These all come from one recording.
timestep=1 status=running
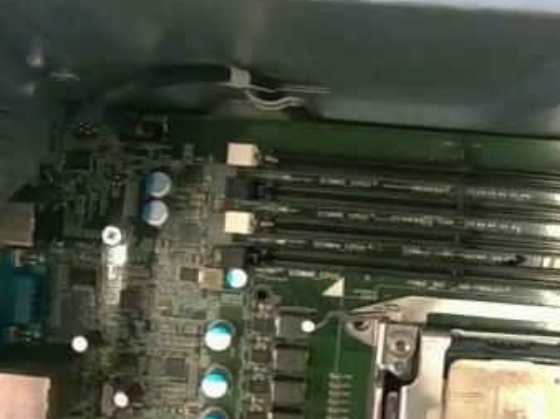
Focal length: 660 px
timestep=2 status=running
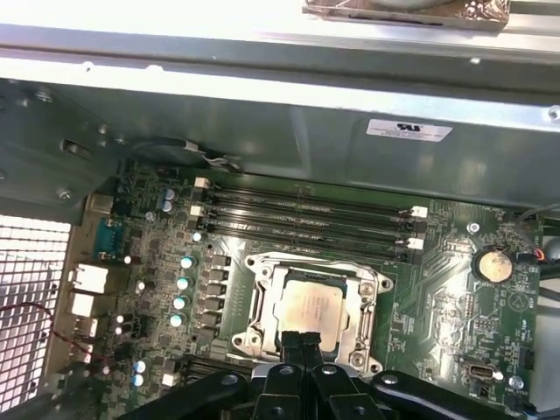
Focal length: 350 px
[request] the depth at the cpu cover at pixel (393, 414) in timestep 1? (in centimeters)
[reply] 20.6
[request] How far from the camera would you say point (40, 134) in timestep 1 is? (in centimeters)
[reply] 16.3
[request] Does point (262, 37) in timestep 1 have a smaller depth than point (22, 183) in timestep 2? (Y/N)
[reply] Y.
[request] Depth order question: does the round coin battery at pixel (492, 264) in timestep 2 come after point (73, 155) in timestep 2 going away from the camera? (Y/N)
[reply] Y.
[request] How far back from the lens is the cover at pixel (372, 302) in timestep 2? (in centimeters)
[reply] 23.0
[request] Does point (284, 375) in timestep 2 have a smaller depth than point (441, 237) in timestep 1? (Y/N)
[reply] Y.
